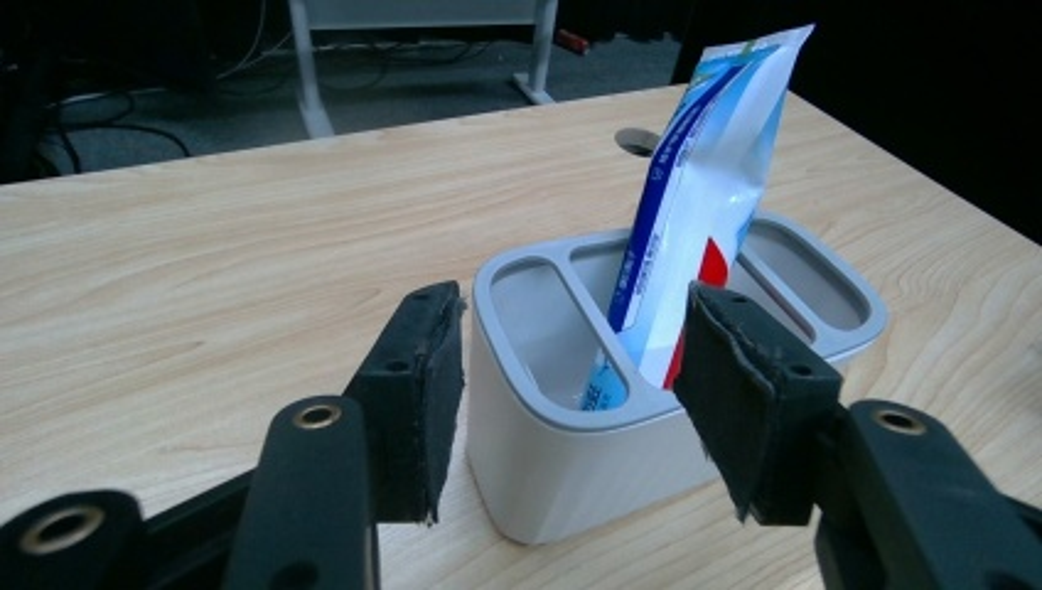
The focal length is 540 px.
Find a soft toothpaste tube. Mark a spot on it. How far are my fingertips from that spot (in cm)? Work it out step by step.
Where the fingertips would meet: at (566, 330), depth: about 11.4 cm
Soft toothpaste tube: at (711, 158), depth: about 18.7 cm
Ahead = object depth - fingertip depth = 18.7 - 11.4 = 7.3 cm
Right of the fingertips: about 5.7 cm
Down from the fingertips: about -5.6 cm
Total distance = sqrt(ahead^2 + right^2 + down^2) = sqrt(7.3^2 + 5.7^2 + (-5.6)^2) = 10.8 cm
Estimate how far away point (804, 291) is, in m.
0.22
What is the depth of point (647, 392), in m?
0.16
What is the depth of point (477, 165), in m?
0.43
